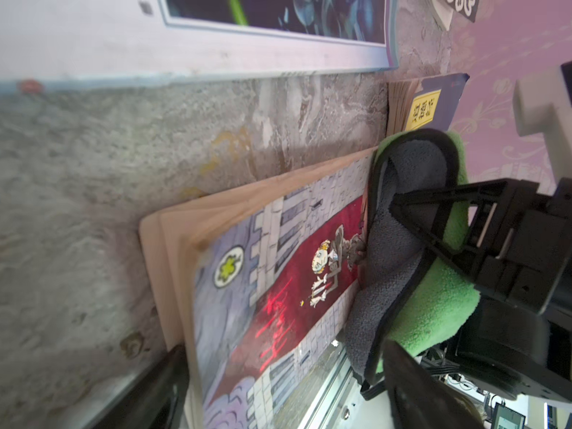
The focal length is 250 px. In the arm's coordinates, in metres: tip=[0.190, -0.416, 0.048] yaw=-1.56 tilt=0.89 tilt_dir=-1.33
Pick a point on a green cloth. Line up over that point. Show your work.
Green cloth: at (441, 303)
Spot straight below the gripper: (248, 326)
Error right in the image: about 0.132 m
Error up in the image: about -0.033 m (as if seen from straight overhead; perspective puts the point's pixel above the landing spot)
Image right, in the arm's axes = (cos(yaw), sin(yaw)) = (cos(-1.56), sin(-1.56)) = (0.011, -1.000)
Image up, in the arm's axes = (-sin(yaw), cos(yaw)) = (1.000, 0.011)
Move = error right * image right + error up * image up = 0.132 * (0.011, -1.000) + (-0.033) * (1.000, 0.011) = (-0.032, -0.132) m
New position = tip + move = (0.190, -0.416) + (-0.032, -0.132) = (0.158, -0.548) m
Distance to move = sqrt((-0.032)^2 + (-0.132)^2) = 0.136 m
Lined up before the move (within 0.02 m)? 0.136 >= 0.02, so no
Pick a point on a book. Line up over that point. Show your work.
Book: at (252, 252)
Spot straight below the gripper: (248, 326)
Error right in the image: about 0.001 m
Error up in the image: about 0.034 m
Image right, in the arm's axes = (cos(yaw), sin(yaw)) = (cos(-1.56), sin(-1.56)) = (0.011, -1.000)
Image up, in the arm's axes = (-sin(yaw), cos(yaw)) = (1.000, 0.011)
Move = error right * image right + error up * image up = 0.001 * (0.011, -1.000) + 0.034 * (1.000, 0.011) = (0.034, -0.001) m
New position = tip + move = (0.190, -0.416) + (0.034, -0.001) = (0.224, -0.417) m
Distance to move = sqrt(0.034^2 + (-0.001)^2) = 0.034 m
Lined up before the move (within 0.02 m)? 0.034 >= 0.02, so no
